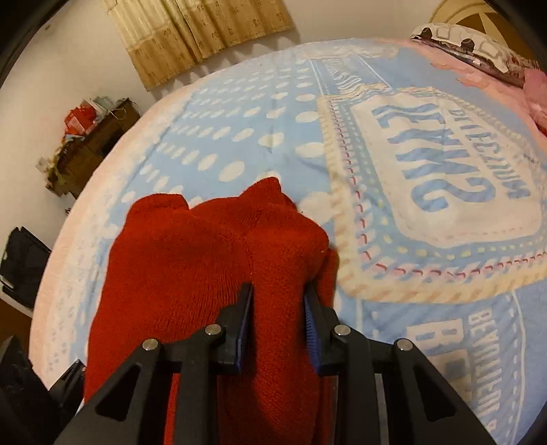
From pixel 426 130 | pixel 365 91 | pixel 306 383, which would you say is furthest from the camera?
pixel 365 91

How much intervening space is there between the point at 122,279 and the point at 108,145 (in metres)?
2.329

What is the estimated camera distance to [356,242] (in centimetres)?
13.7

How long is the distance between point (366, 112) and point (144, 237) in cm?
28.1

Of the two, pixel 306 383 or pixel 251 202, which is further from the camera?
pixel 251 202

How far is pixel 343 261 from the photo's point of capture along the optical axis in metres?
0.133

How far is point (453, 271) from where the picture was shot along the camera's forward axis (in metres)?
0.102

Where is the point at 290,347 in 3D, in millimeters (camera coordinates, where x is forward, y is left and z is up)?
(87, -6, -52)

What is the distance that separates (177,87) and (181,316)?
7.902ft

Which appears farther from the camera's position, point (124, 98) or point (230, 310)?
point (124, 98)

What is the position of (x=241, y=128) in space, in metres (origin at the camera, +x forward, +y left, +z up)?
(0.279, 0.051, 0.156)

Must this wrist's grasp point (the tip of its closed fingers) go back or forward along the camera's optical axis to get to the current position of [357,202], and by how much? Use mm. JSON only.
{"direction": "forward", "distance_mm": 23}

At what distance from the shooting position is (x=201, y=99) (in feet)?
1.600

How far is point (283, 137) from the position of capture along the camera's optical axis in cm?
22.7

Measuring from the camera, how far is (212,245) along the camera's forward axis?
13.3 cm

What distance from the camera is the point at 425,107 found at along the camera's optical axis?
19.2cm

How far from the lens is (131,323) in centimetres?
11.7

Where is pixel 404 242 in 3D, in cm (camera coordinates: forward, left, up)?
(12.5, -8.8, -0.5)

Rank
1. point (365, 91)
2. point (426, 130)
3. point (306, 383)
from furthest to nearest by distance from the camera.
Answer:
point (365, 91) > point (426, 130) > point (306, 383)

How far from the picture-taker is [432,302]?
99 millimetres

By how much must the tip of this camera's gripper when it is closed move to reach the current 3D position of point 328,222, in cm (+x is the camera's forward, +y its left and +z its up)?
(2.2, -3.7, 4.6)

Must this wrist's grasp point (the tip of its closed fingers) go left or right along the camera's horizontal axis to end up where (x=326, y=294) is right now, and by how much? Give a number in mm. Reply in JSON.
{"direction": "right", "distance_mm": 29}

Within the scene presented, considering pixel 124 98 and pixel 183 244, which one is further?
pixel 124 98

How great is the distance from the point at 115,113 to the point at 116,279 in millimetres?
2437

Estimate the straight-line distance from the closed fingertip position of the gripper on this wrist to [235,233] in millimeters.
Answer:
47

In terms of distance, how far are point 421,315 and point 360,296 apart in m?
0.043

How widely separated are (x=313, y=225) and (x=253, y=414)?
0.372 feet
